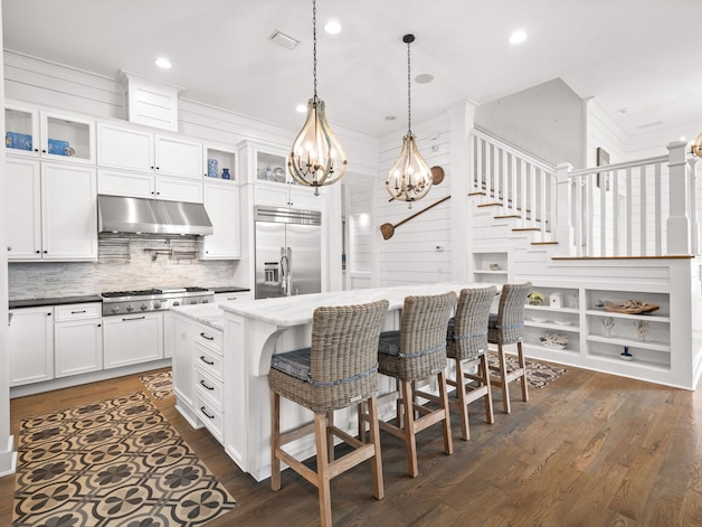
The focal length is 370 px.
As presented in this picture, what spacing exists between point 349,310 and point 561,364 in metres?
3.68

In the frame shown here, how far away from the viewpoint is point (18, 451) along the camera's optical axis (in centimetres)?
243

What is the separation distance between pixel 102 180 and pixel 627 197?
5836 millimetres

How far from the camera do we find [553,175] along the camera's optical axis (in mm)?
4971

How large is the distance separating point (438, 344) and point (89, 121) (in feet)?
14.0

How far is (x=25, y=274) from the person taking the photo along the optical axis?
12.8ft

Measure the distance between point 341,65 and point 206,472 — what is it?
4110 mm

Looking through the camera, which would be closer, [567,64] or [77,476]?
[77,476]

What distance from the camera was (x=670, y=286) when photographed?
3549mm

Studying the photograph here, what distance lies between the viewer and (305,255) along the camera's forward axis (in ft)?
18.3

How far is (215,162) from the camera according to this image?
5.02m

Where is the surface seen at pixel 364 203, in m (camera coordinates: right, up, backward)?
(0.28, 1.21, -7.40)

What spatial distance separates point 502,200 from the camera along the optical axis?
18.3 feet

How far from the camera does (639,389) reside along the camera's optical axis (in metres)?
3.50

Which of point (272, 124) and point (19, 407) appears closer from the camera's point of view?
point (19, 407)

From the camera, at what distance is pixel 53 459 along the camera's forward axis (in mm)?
2330

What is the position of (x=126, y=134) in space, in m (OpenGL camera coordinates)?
(-2.54, 1.46, -4.19)

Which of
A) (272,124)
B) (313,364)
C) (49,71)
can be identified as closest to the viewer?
(313,364)

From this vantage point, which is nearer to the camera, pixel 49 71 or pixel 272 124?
pixel 49 71

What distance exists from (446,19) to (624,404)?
377cm

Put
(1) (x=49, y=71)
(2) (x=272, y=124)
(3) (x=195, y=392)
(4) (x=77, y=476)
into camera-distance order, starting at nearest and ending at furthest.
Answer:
(4) (x=77, y=476)
(3) (x=195, y=392)
(1) (x=49, y=71)
(2) (x=272, y=124)

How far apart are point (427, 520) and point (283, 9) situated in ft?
12.8

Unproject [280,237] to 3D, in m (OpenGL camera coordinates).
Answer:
(-1.02, 0.37, -5.31)
